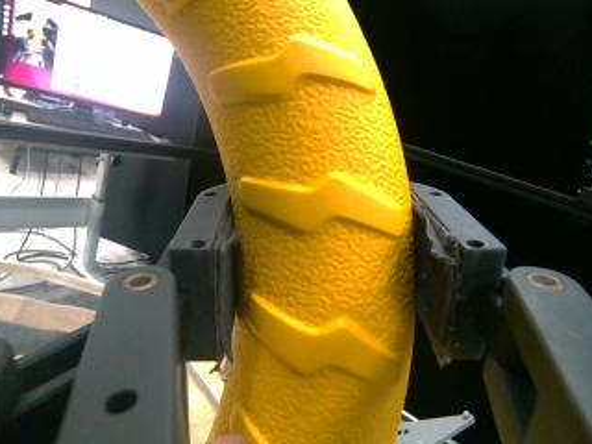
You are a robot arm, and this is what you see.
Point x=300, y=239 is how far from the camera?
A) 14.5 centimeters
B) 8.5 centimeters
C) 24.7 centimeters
B) 8.5 centimeters
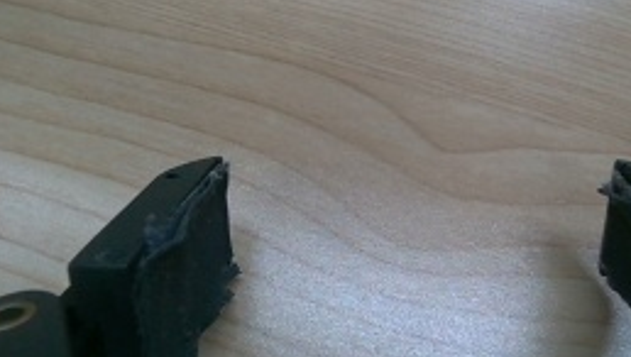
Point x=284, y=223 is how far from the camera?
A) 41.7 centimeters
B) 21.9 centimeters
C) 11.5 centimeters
C) 11.5 centimeters
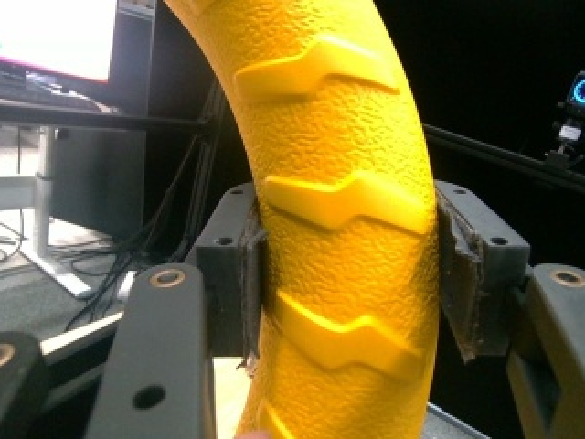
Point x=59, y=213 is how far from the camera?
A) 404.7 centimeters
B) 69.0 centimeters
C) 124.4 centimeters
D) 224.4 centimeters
D) 224.4 centimeters
